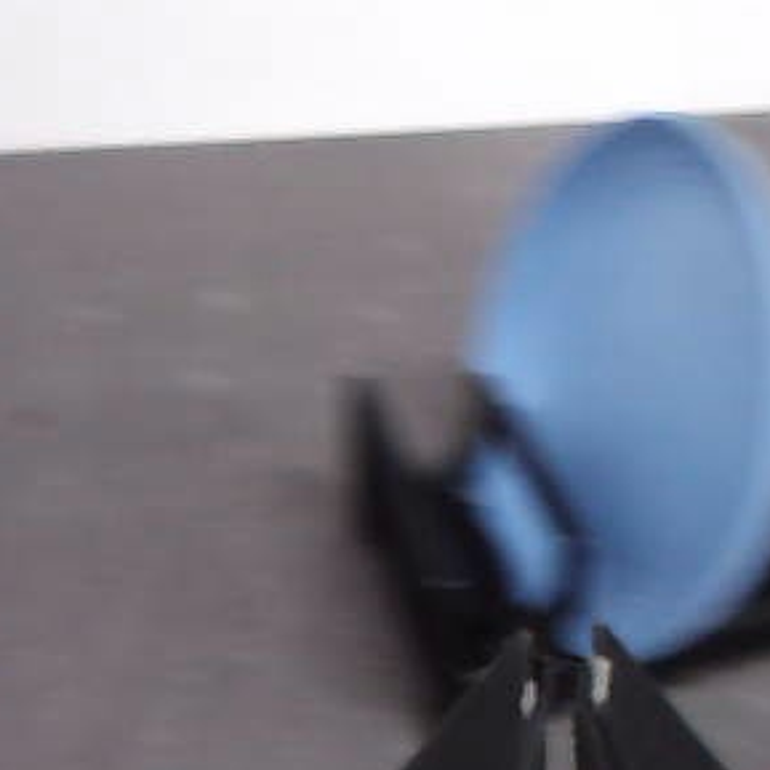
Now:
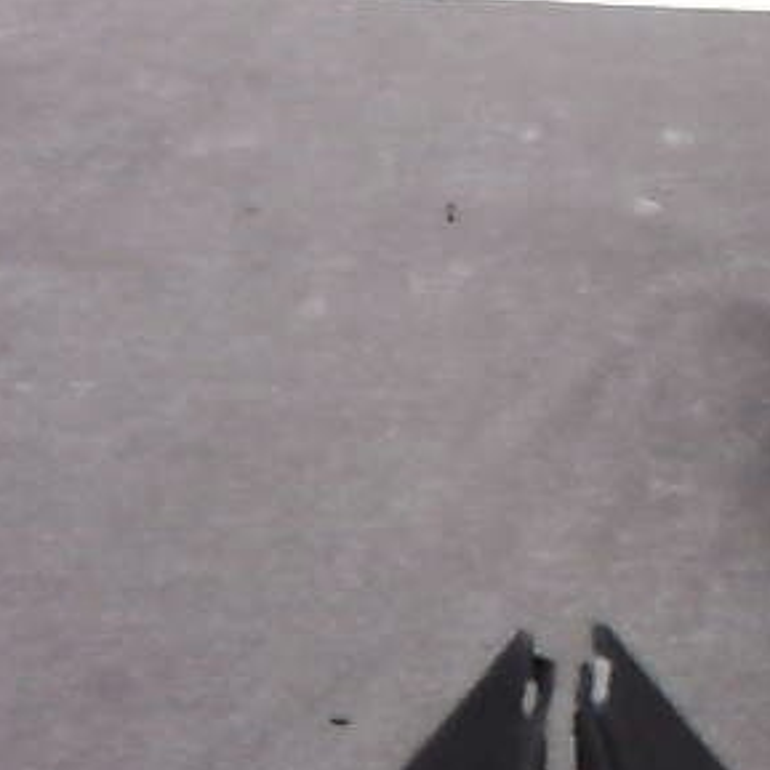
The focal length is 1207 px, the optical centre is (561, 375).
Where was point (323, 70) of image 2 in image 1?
out of view
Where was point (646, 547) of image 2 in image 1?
[232, 710]
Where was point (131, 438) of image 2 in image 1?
out of view
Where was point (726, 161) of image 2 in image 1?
[271, 321]
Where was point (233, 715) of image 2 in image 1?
out of view
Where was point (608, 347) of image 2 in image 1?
[189, 534]
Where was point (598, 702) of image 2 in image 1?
on the gripper
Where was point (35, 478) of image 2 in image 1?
out of view
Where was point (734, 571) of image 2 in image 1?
[295, 715]
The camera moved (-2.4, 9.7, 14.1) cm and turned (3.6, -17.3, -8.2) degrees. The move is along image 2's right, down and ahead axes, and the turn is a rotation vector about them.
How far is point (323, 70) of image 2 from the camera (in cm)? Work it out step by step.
In image 1: out of view, so can't triangulate
Depth: about 58.6 cm
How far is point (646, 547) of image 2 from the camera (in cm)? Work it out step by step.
In image 1: (232, 710)
Lens distortion: small
Corrected for the turn = (232, 710) rotated by (-3.6, 17.3, 8.2) degrees = (552, 754)
Disparity in y = 754 - 547 = 207 px
Pixels from centre = 754 - 375 = 379 px
Depth = (focal length * move down - pixels from centre * move ahead) / disparity = (1207 * 9.7 - 379 * 14.1) / 207 = (11707.9 - 5343.9) / 207 = 6364 / 207 = 30.7 cm
